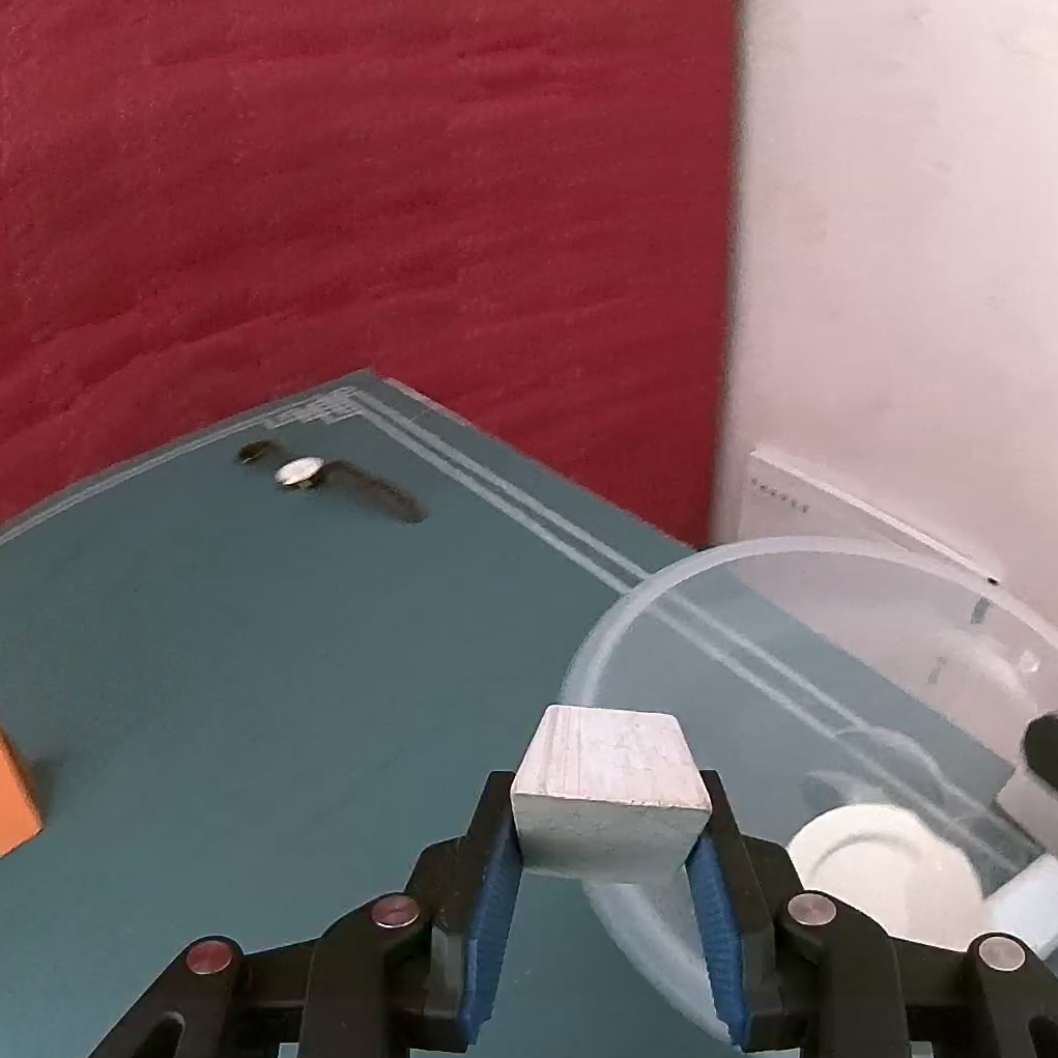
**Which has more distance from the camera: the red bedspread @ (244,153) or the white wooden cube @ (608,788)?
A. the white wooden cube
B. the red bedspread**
B

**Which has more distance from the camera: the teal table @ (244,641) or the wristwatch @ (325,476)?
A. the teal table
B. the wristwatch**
B

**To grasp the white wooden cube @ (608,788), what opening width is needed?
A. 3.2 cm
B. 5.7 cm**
A

